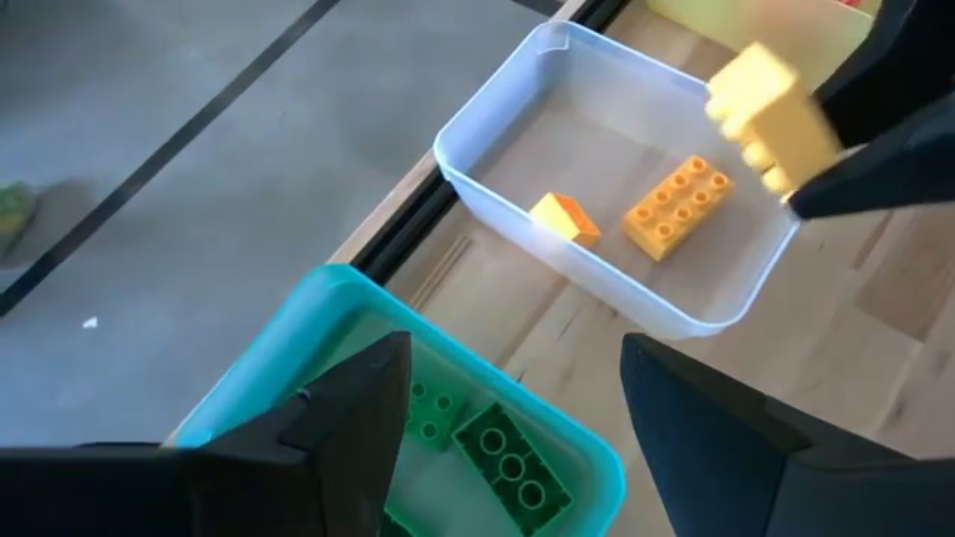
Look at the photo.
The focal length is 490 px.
For someone facing the camera, would it be right to tell them the yellow studded plastic brick at column 684, row 199 is on their left compared to the green block at column 531, row 494?
Answer:
yes
Were the photo reflected across its vertical midline, where would the yellow studded plastic brick at column 684, row 199 end up, left or right?
Answer:
left
